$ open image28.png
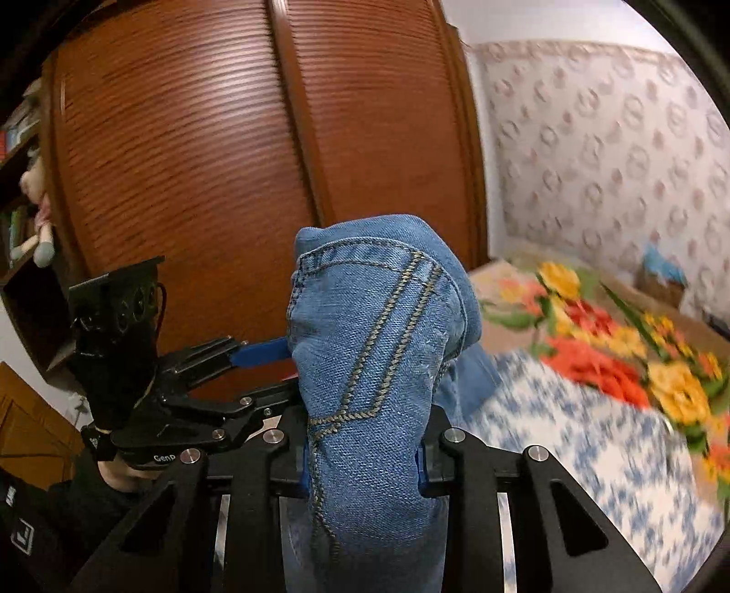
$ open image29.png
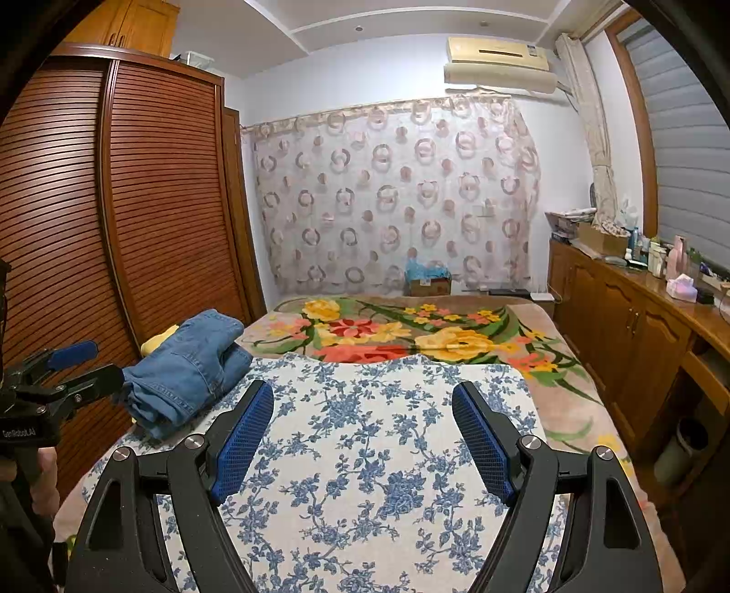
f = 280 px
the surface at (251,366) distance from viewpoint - 537 mm
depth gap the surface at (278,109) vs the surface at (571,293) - 312 mm
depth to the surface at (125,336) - 726 mm
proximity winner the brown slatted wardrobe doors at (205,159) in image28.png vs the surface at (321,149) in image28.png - The brown slatted wardrobe doors at (205,159) in image28.png
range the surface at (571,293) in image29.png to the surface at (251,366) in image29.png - 1846 mm
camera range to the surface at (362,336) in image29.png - 1202 mm
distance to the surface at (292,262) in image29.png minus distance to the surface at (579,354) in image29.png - 889 mm
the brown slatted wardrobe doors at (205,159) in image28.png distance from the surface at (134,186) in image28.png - 194 mm
